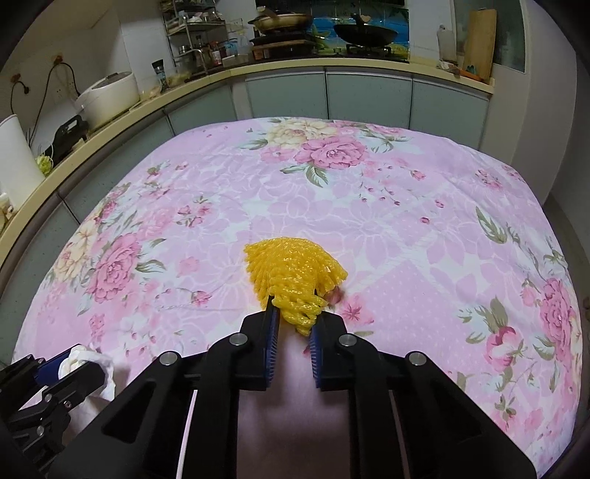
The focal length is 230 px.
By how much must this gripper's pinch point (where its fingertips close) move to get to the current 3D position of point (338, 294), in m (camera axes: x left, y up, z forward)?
(-0.027, 0.004, 0.007)

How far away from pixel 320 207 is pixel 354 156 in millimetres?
94

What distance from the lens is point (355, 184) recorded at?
20.4 cm

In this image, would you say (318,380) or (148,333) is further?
(148,333)

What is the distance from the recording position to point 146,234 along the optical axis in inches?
7.74

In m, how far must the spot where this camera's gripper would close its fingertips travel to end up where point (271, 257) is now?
0.031

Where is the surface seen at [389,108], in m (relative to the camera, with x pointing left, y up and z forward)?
(-0.402, 0.559, 0.767)

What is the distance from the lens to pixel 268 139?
286mm

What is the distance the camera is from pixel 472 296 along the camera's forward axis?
114mm

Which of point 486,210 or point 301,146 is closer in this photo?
point 486,210

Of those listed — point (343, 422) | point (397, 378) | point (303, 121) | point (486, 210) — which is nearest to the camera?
point (397, 378)

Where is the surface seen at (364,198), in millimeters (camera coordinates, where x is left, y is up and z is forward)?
(-62, 39, 189)

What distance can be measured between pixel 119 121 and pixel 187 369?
2.085 ft

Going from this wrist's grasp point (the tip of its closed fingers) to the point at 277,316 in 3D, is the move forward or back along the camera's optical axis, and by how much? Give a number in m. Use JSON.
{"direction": "back", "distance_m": 0.029}

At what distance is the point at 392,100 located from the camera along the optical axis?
0.736 m

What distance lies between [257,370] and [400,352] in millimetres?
84

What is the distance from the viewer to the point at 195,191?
0.230 meters

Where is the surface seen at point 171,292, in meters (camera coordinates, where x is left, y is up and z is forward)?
(0.092, -0.037, 0.151)

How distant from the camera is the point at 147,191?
0.251m

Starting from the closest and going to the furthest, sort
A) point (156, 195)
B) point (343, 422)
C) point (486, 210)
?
1. point (343, 422)
2. point (486, 210)
3. point (156, 195)

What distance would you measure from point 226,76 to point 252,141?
81.3 centimetres

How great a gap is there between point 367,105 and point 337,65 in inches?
8.51

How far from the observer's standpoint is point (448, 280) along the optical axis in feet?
0.414

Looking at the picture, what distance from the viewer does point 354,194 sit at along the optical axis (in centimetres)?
19.4

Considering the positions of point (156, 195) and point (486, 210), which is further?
point (156, 195)

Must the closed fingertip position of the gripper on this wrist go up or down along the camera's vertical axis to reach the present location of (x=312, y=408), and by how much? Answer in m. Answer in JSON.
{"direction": "down", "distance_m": 0.049}

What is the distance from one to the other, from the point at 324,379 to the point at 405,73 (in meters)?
1.014
